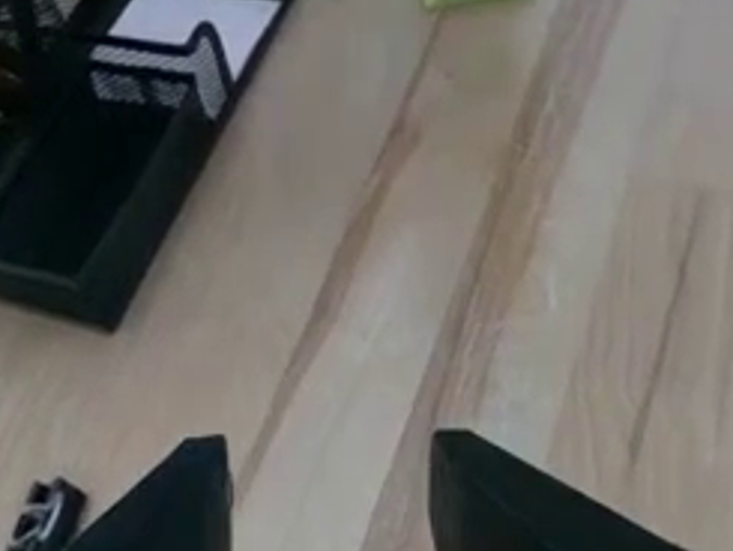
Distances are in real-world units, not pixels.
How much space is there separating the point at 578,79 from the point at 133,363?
213 mm

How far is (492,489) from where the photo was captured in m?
0.090

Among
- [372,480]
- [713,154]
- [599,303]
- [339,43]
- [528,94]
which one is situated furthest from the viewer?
[339,43]

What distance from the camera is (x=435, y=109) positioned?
410 mm

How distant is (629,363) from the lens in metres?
0.337

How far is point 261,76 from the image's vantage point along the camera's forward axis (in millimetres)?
433

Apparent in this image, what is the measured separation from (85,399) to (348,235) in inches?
4.67

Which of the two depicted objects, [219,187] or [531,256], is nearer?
[531,256]

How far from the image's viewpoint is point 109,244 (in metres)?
0.348

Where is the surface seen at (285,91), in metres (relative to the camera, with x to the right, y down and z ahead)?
(-0.037, -0.081, 0.427)

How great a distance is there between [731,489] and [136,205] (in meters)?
0.224

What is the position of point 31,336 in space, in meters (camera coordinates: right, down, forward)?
(-0.133, 0.024, 0.369)

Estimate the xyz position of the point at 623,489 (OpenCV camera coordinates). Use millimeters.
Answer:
(78, 67, 312)

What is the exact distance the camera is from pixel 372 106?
0.416 metres

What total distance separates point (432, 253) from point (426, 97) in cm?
7.9

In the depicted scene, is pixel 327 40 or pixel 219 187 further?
pixel 327 40

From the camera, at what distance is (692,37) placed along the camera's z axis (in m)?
0.414

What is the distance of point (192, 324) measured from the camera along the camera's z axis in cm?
36.5

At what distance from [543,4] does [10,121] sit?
233 millimetres

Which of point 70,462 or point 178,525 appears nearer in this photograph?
point 178,525

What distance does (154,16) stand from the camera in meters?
0.458

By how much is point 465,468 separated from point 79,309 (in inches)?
11.27

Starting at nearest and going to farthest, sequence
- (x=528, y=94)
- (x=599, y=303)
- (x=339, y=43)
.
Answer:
(x=599, y=303)
(x=528, y=94)
(x=339, y=43)
